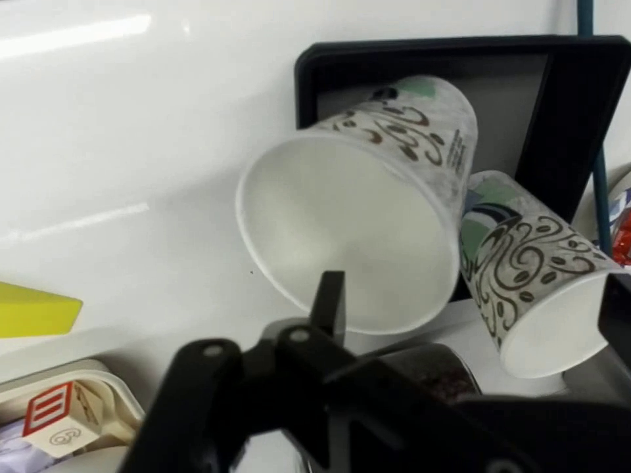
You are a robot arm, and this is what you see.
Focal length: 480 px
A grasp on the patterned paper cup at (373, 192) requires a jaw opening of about 95 mm.
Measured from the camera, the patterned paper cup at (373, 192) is 170 mm away.
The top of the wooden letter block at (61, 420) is 41 mm above the table.
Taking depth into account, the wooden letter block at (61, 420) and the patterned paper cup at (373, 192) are 257 mm apart.
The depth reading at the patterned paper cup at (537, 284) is 241 mm.
